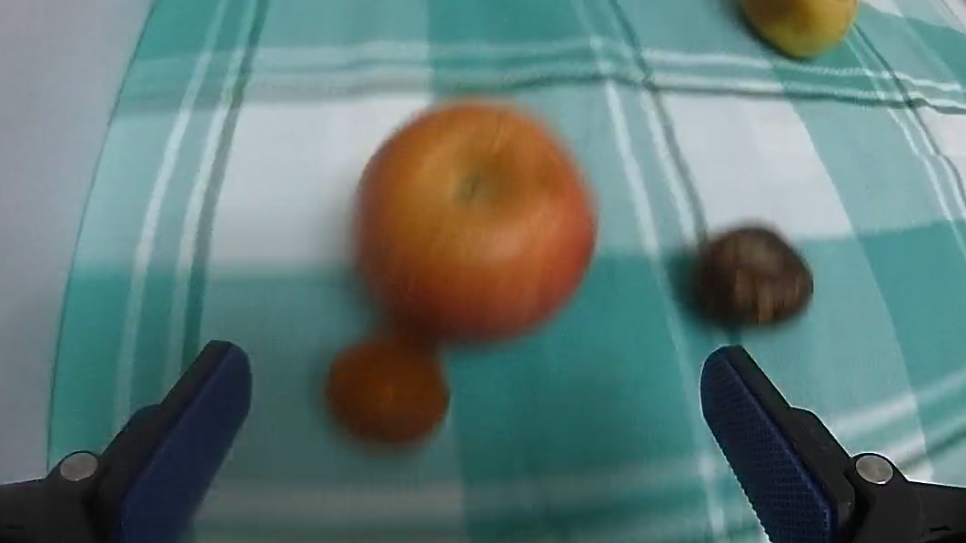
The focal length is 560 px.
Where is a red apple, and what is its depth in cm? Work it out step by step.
Pixel: (477, 221)
Edges: (357, 221), (596, 221)
Span in the image = 596 - 357 = 239 px
Actual span ≈ 5.9 cm
Distance = focal length · actual span / span in the image = 560 · 5.9 / 239 = 13.8 cm
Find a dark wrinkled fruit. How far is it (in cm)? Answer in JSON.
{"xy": [750, 278], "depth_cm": 15.2}
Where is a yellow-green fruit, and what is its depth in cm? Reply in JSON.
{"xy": [800, 4], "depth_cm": 22.6}
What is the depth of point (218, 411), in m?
0.092
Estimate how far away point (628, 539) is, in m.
0.128
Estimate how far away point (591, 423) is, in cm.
14.8
